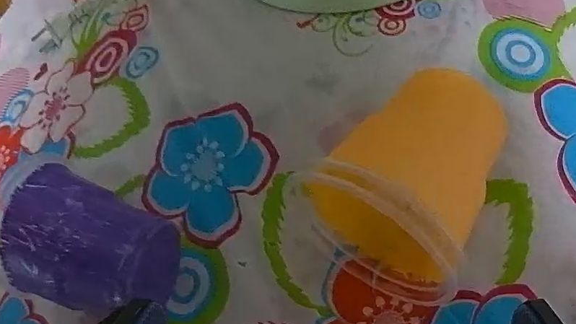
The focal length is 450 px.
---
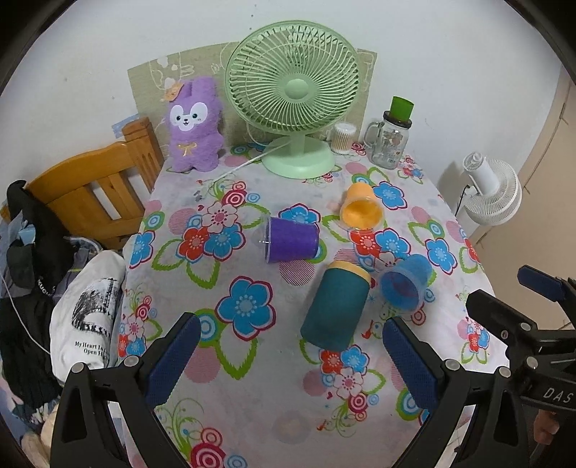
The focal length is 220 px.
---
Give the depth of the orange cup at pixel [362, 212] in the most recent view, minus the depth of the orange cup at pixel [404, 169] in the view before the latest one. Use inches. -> 9.3
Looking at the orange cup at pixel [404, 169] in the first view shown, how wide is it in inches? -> 2.2
